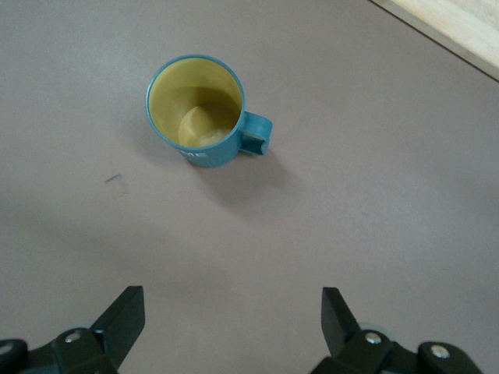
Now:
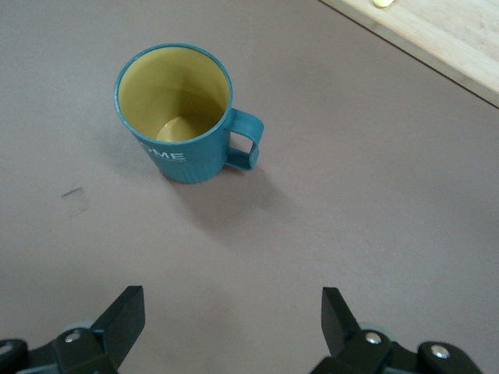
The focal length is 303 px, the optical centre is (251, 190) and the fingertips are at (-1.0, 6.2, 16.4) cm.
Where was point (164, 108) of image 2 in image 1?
[184, 102]
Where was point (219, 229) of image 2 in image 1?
[237, 206]
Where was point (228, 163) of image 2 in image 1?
[242, 149]
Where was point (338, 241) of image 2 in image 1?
[339, 213]
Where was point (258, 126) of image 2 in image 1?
[267, 126]
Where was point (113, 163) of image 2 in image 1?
[144, 151]
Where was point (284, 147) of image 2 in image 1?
[293, 131]
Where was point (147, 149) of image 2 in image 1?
[174, 148]
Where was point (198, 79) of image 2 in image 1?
[213, 79]
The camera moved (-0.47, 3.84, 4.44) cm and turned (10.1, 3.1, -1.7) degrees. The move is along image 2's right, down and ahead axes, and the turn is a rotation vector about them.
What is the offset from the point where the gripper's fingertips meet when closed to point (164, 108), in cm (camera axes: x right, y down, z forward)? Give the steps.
In image 1: (184, 102)
Lens distortion: small
With the camera's turn undone = (184, 102) rotated by (-10.1, -3.1, 1.7) degrees = (171, 155)
Shift in y = 155 - 108 = 47 px
Pixels from centre = 155 - 190 = -35 px
Depth = (focal length × move down - pixels from centre × move ahead) / shift = (303 × 3.84 - (-35) × 4.44) / 47 = (1163.52 - (-155.4)) / 47 = 1318.92 / 47 = 28.1 cm
Right of the camera = (x - centre x) × depth / focal length = (164 - 251) × 28.1 / 303 = -8.1 cm
Down from the camera = (y - centre y) × depth / focal length = (108 - 190) × 28.1 / 303 = -7.6 cm
Offset = (right, down, depth) - fingertips = (-8.1, -7.6, 28.1) - (-1.0, 6.2, 16.4) = (-7.1, -13.8, 11.7) cm
Between the fingers? no
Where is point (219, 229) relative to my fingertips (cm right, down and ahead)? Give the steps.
In image 1: (237, 206)
Lens distortion: small
With the camera's turn undone = (237, 206) rotated by (-10.1, -3.1, 1.7) degrees = (219, 260)
Shift in y = 260 - 229 = 31 px
Pixels from centre = 260 - 190 = 70 px
Depth = (focal length × move down - pixels from centre × move ahead) / shift = (303 × 3.84 - 70 × 4.44) / 31 = (1163.52 - 310.8) / 31 = 852.72 / 31 = 27.5 cm
Right of the camera = (x - centre x) × depth / focal length = (219 - 251) × 27.5 / 303 = -2.9 cm
Down from the camera = (y - centre y) × depth / focal length = (229 - 190) × 27.5 / 303 = 3.5 cm
Offset = (right, down, depth) - fingertips = (-2.9, 3.5, 27.5) - (-1.0, 6.2, 16.4) = (-1.9, -2.7, 11.1) cm
Between the fingers? no
